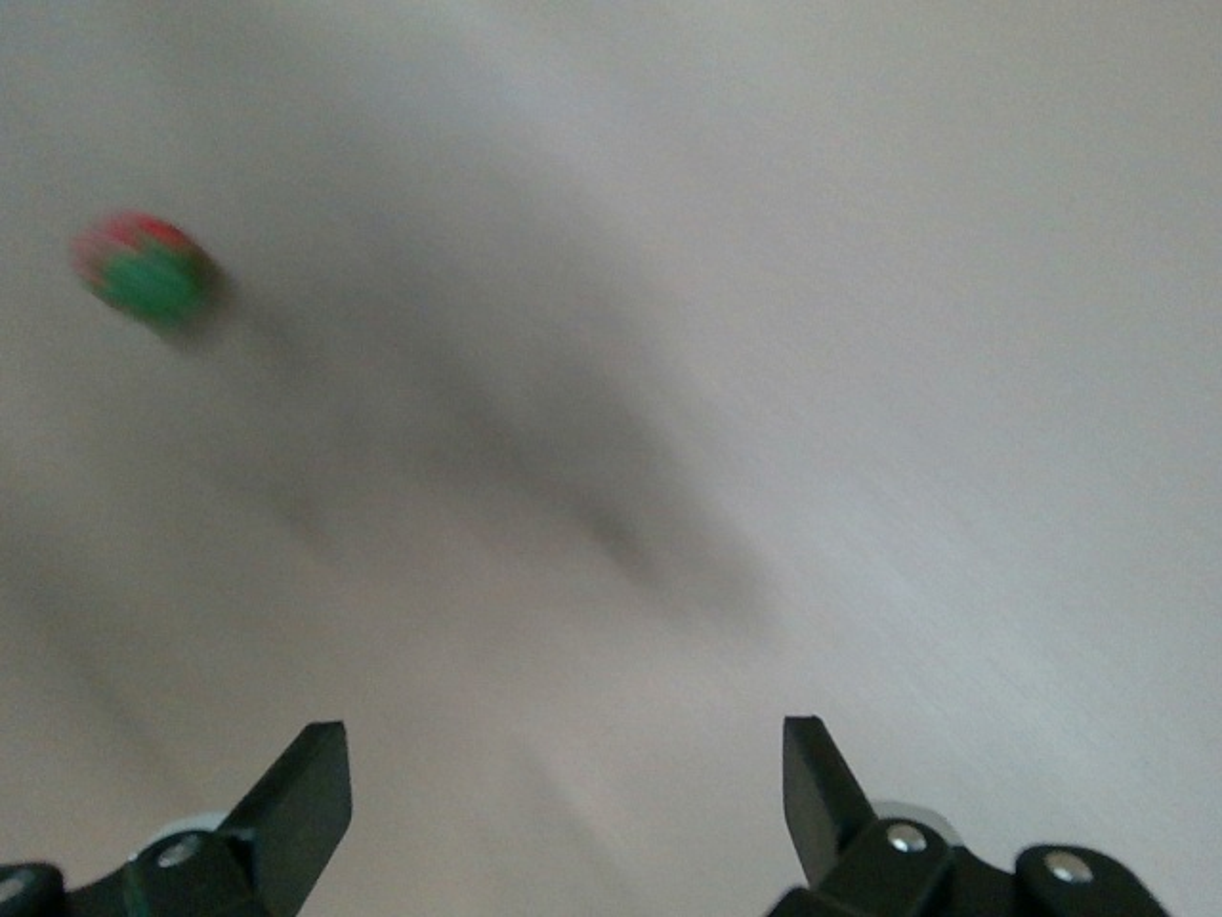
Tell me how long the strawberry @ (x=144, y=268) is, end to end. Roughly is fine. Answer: 0.05 m.
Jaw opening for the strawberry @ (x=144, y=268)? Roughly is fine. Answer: 0.03 m.
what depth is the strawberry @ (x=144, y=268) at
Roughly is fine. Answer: 0.22 m.
